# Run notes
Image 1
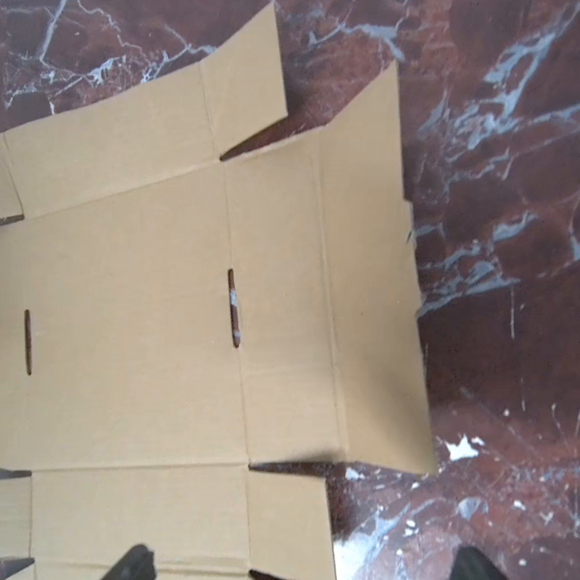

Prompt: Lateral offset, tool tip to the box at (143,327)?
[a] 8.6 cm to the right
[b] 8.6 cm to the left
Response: [b] 8.6 cm to the left

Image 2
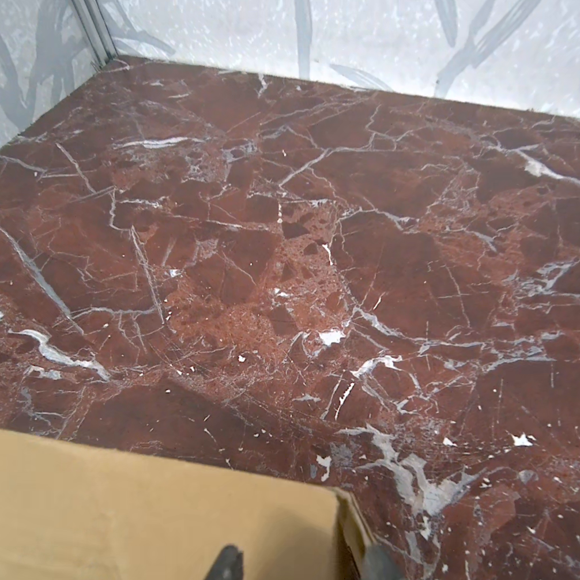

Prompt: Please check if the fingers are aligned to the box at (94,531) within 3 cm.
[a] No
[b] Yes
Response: [a] No

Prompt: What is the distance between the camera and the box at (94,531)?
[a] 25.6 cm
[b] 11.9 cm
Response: [b] 11.9 cm

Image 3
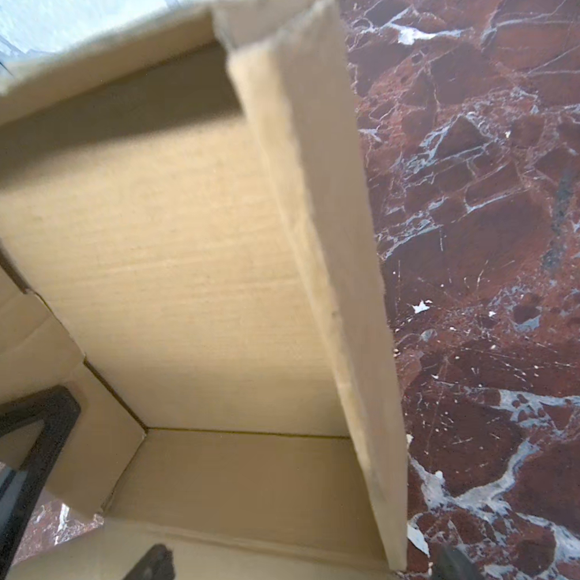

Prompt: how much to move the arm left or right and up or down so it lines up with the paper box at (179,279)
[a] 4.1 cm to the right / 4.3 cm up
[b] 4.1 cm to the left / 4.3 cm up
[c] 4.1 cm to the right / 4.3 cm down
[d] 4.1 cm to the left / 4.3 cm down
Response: [b] 4.1 cm to the left / 4.3 cm up

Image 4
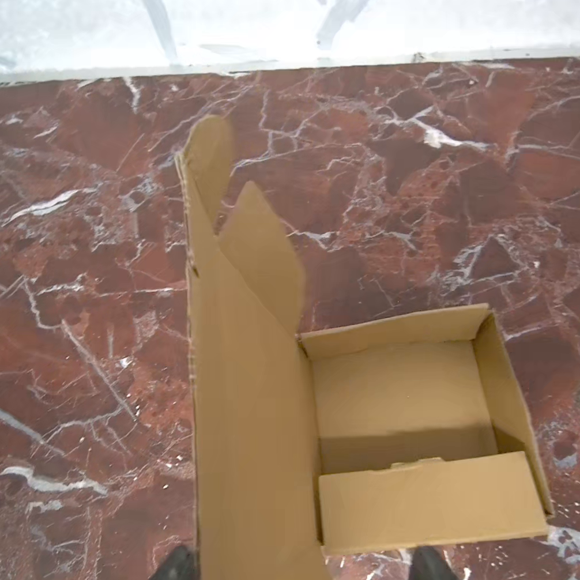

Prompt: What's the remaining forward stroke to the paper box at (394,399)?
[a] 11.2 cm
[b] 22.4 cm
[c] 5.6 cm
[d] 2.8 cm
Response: [b] 22.4 cm

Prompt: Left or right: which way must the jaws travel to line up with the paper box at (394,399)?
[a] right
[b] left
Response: [a] right

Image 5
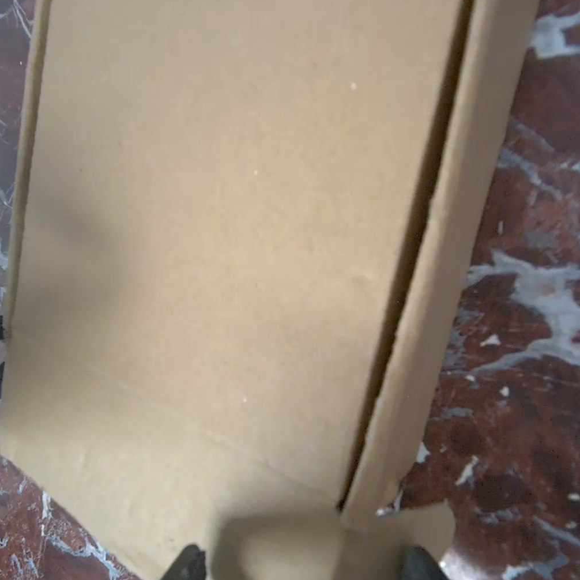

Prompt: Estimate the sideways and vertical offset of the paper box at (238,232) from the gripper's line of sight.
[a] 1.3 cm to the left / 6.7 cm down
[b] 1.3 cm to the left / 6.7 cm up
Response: [b] 1.3 cm to the left / 6.7 cm up

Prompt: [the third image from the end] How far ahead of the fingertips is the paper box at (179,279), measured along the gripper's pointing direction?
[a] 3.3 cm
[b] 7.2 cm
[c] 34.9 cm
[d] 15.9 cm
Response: [b] 7.2 cm

